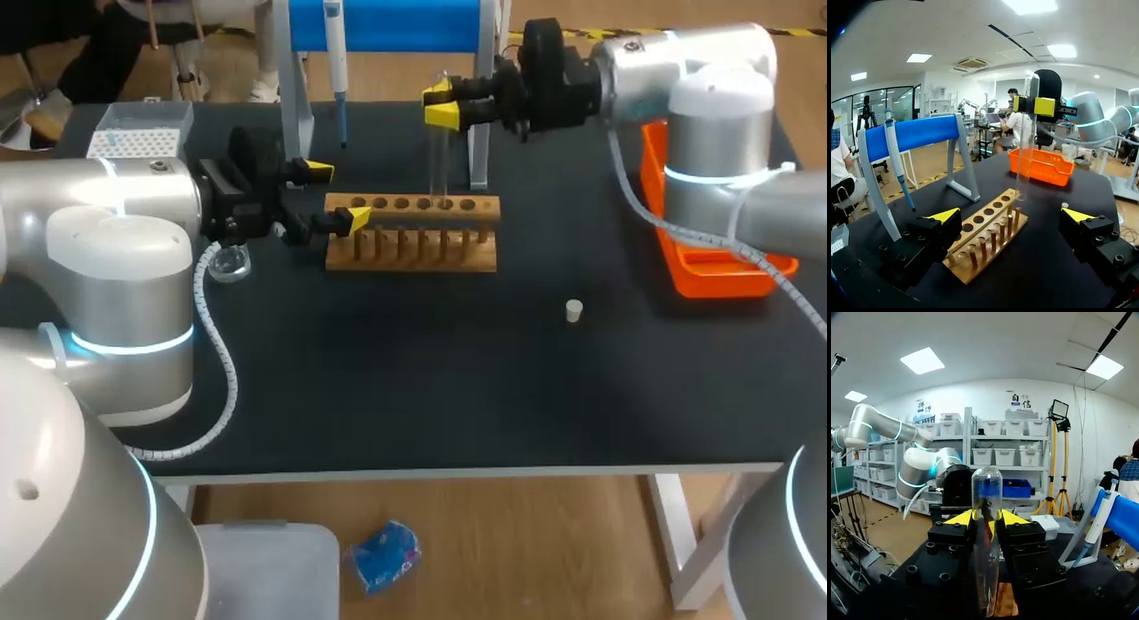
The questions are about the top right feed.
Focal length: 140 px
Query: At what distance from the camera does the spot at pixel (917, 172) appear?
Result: about 234.4 centimetres
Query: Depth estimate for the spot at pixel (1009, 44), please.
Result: about 228.6 centimetres
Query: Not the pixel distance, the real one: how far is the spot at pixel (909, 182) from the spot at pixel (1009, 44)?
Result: about 336.2 centimetres
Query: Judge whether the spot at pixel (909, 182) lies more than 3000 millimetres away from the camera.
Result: no
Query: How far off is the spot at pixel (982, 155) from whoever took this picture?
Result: about 284.3 centimetres
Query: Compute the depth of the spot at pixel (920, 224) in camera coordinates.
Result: about 6.8 centimetres
